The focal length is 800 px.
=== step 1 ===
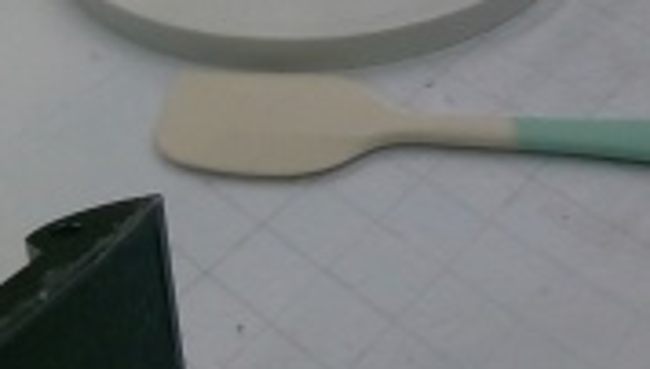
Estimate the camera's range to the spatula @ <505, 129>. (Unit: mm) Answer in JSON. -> {"answer_mm": 223}
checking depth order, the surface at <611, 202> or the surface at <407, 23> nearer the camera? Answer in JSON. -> {"answer": "surface at <611, 202>"}
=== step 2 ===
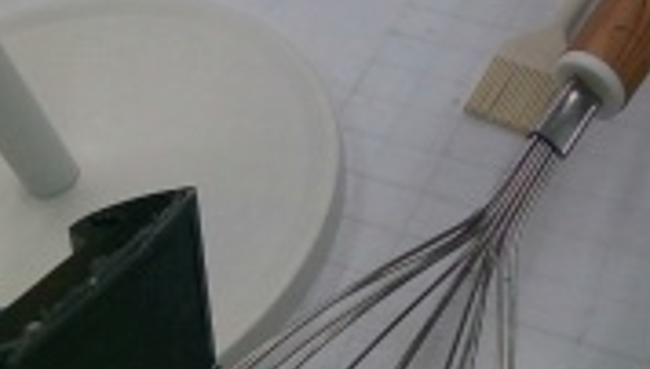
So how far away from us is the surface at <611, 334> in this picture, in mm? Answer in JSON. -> {"answer_mm": 246}
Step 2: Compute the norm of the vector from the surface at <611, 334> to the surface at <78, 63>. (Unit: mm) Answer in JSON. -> {"answer_mm": 239}
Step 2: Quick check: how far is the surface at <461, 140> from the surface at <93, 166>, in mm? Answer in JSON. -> {"answer_mm": 137}
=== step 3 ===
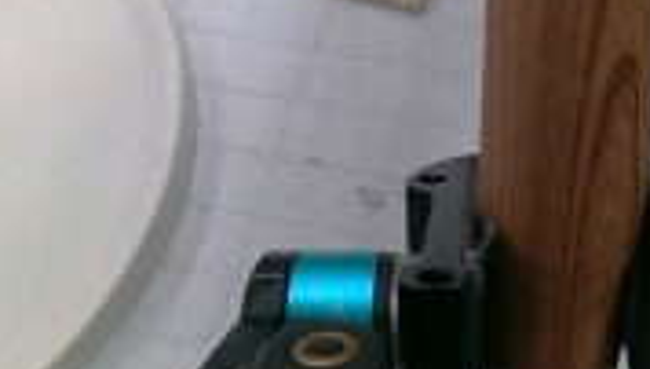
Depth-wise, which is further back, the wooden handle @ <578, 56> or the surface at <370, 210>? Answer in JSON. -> {"answer": "surface at <370, 210>"}
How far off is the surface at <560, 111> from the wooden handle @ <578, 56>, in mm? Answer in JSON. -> {"answer_mm": 5}
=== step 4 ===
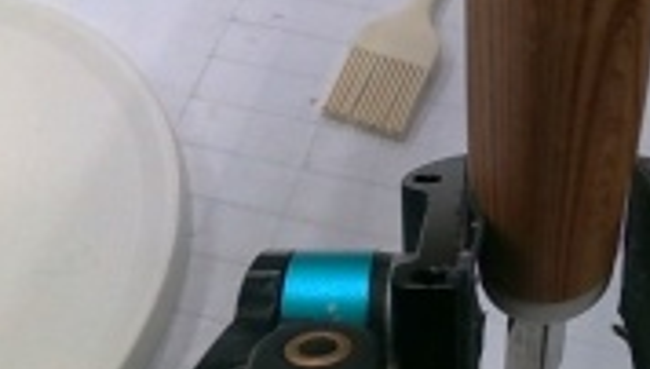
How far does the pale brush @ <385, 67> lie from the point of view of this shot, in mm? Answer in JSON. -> {"answer_mm": 289}
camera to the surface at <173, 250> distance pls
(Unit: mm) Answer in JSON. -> {"answer_mm": 252}
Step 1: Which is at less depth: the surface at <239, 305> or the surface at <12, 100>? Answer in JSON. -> {"answer": "surface at <239, 305>"}
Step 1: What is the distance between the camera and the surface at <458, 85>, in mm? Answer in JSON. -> {"answer_mm": 246}
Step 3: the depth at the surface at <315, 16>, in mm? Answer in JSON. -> {"answer_mm": 262}
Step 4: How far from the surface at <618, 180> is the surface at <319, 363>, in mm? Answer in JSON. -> {"answer_mm": 37}
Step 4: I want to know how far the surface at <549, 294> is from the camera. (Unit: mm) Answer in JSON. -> {"answer_mm": 85}
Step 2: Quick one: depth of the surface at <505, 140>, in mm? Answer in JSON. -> {"answer_mm": 303}
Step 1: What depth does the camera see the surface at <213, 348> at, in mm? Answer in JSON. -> {"answer_mm": 196}
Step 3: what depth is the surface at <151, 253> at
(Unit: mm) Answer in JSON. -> {"answer_mm": 228}
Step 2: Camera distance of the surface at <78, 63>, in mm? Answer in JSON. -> {"answer_mm": 349}
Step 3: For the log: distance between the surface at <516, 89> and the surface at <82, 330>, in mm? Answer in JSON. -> {"answer_mm": 167}
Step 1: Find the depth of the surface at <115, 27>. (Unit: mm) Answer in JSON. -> {"answer_mm": 278}
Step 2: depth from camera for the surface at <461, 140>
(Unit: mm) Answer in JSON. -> {"answer_mm": 306}
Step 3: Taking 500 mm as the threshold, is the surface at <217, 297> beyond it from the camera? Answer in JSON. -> {"answer": false}
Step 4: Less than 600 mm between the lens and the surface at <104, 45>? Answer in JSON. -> {"answer": true}
